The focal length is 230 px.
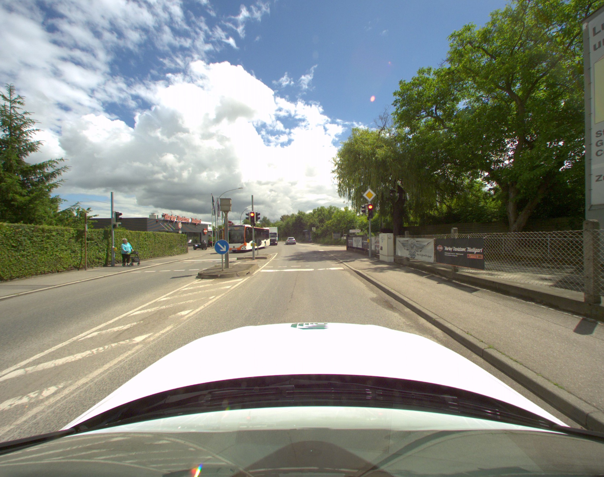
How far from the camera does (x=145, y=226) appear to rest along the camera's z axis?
29.3 metres

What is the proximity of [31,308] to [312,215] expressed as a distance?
51846 millimetres

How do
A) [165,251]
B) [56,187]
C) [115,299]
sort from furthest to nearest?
[165,251]
[56,187]
[115,299]

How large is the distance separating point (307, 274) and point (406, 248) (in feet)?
14.2

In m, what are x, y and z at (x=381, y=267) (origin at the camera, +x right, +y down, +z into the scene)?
(3.18, 1.24, 9.57)

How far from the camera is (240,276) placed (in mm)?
8738

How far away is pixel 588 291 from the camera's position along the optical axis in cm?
437

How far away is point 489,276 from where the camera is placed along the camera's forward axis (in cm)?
609

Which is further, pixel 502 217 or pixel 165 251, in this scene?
pixel 165 251

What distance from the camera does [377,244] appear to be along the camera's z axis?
1313 centimetres

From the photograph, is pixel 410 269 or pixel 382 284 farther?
pixel 410 269

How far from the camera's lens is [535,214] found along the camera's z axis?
14.4m

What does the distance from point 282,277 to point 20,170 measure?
15341 mm

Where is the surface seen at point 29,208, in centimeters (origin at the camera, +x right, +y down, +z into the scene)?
(-1416, -145, 1157)

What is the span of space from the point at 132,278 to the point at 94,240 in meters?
5.06

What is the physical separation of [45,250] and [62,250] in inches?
30.8

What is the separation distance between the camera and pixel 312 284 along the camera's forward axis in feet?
23.7

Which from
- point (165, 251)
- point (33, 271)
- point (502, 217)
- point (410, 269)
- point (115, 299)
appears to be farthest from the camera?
point (165, 251)

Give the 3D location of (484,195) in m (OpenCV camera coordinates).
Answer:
(15.52, -3.61, 19.65)

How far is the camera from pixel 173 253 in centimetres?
2014

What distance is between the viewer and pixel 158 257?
707 inches

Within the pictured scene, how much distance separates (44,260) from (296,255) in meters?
13.2

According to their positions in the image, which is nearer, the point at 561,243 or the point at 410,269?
the point at 410,269
